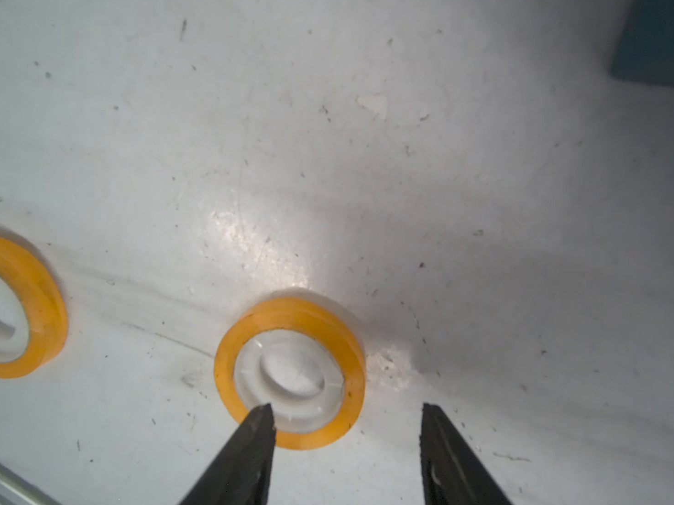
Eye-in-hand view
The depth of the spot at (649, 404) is 0.100 m.
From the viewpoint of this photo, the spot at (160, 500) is 0.143 m away.
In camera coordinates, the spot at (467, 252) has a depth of 0.094 m.
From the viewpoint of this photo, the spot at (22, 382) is 0.135 m away.
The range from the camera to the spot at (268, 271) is 0.105 m.
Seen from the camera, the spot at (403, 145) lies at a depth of 0.089 m.
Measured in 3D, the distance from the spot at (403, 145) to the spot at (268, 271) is 0.058 m.
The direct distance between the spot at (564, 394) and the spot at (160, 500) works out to 0.172 m.
